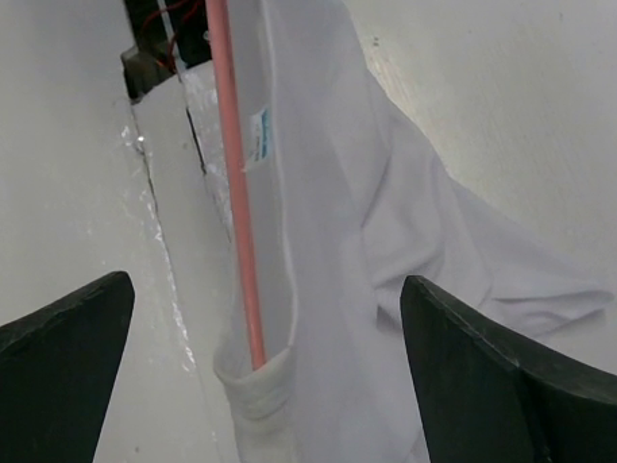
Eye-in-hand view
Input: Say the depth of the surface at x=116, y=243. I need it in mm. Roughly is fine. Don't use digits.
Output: five hundred one millimetres
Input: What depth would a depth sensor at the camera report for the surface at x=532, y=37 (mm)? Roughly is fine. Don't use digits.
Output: four hundred sixty-eight millimetres
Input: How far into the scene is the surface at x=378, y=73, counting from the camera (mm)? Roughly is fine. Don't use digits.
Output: four hundred eighty-four millimetres
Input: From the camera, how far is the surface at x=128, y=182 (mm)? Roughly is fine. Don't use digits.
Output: five hundred nine millimetres
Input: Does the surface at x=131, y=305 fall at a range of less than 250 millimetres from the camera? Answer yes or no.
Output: yes
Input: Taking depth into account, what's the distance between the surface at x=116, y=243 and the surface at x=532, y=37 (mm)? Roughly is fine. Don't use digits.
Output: four hundred twenty-four millimetres
